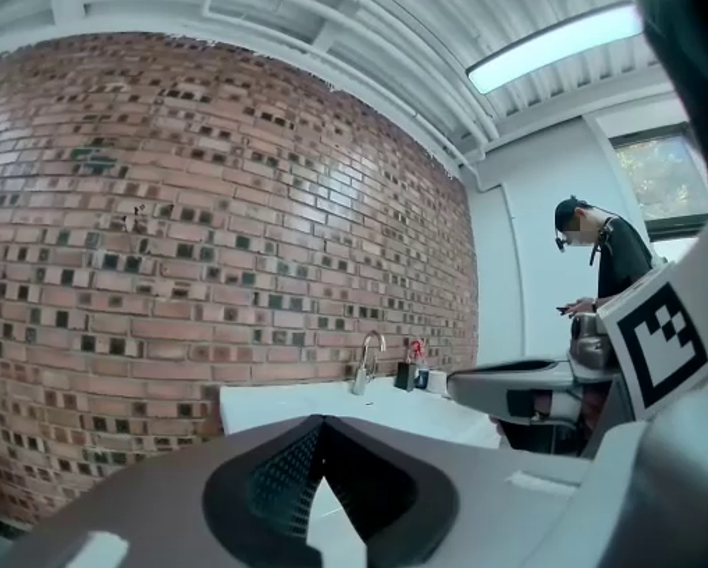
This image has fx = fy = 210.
How far is the spot at (486,180) from me, looking through this camera?
Answer:
about 1838 millimetres
What is the range offset of the spot at (412,383) behind the spot at (298,347)?
Answer:
about 193 millimetres
is the camera less than 340 millimetres away from the spot at (335,330)
(yes/no)
Answer:
no
What's the z-distance of the spot at (167,439) from the camera?
Answer:
about 369 millimetres
The spot at (433,183): more than 800 millimetres from the lens or not? (yes/no)
Answer:
yes
camera to the spot at (372,313) distance pls
Answer:
about 930 millimetres
Find the distance between the spot at (298,347) and the spot at (433,183).
Answer:
about 1518 millimetres
